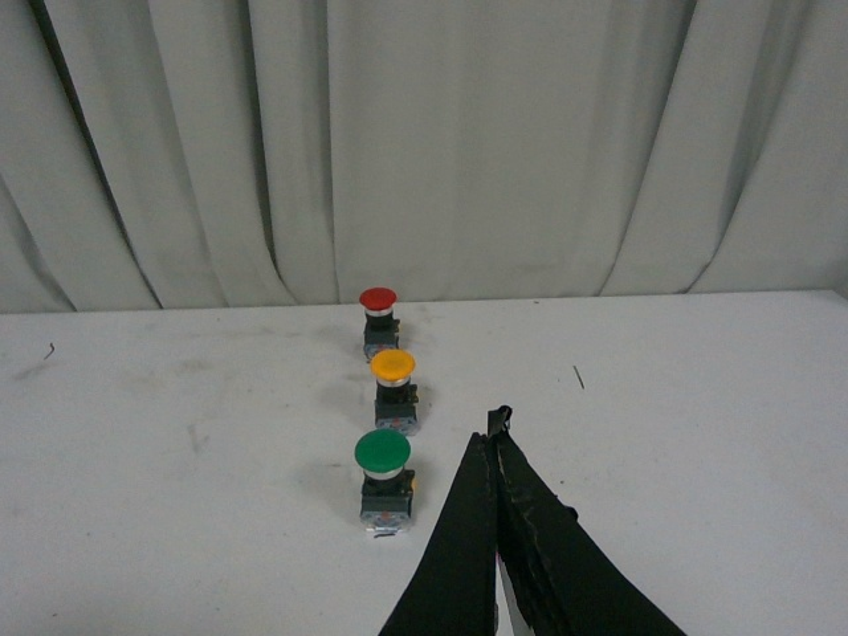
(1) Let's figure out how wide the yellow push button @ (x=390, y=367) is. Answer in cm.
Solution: about 3.5cm
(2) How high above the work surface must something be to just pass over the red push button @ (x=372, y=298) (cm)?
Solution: about 7.8cm
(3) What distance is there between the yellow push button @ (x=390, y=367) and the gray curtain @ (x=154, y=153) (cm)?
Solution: about 34.4cm
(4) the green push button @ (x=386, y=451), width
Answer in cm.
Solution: about 3.7cm
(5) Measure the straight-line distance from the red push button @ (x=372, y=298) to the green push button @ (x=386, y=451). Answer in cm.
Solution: about 21.0cm
